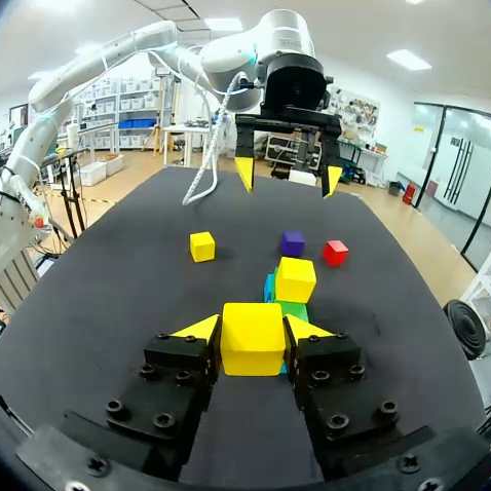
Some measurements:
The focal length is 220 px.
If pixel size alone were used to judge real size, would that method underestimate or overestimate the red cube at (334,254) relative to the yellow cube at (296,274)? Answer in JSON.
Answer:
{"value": "underestimate"}
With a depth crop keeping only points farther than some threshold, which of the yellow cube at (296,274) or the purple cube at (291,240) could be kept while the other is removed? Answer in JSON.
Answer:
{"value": "the purple cube"}
